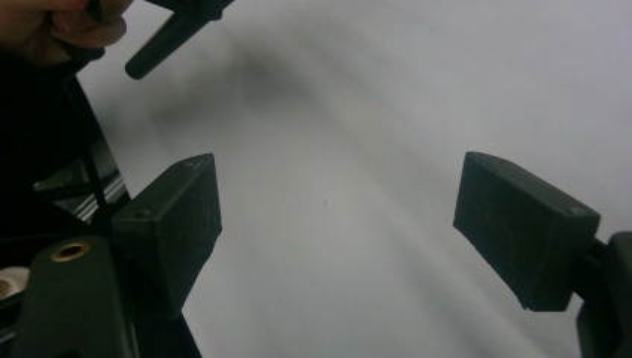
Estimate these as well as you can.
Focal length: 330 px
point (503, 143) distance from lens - 17.4 centimetres.
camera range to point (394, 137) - 19.8 centimetres.
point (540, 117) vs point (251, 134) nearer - Point (540, 117).
